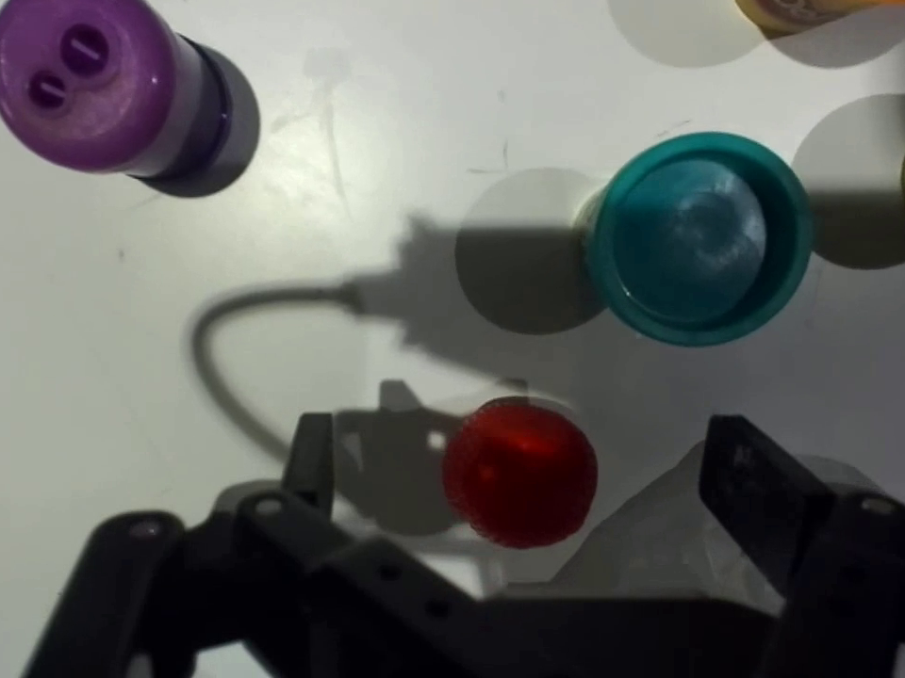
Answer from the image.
### Between the teal-lidded cup @ 699,232 and the image centre, which has the larger pixel x-coordinate, the centre or the object?
the object

### To carry the teal-lidded cup @ 699,232 over to the purple-lidded cup @ 108,95, should the arm head toward the right side of the frame?
no

### Would tapping the purple-lidded cup @ 108,95 from the left move it closer to the middle of the image?
yes

